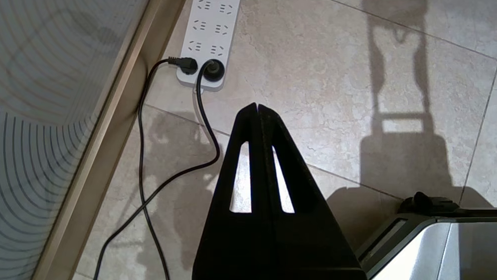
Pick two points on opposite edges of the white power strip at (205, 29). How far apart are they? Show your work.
Physical span: about 8.7 cm
Opposite edges: (187, 25), (232, 35)
Apparent span = sqrt((232 - 187)^2 + (35 - 25)^2) = 46 px
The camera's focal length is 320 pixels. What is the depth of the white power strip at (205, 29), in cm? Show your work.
Distance = focal length * physical span / apparent span = 320 * 8.7 / 46 = 60.5 cm
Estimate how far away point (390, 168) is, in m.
0.610
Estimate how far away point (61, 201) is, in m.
0.467
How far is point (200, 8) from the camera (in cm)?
61.0
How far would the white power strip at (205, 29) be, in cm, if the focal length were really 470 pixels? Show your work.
Distance = focal length * physical span / apparent span = 470 * 8.7 / 46 = 88.9 cm
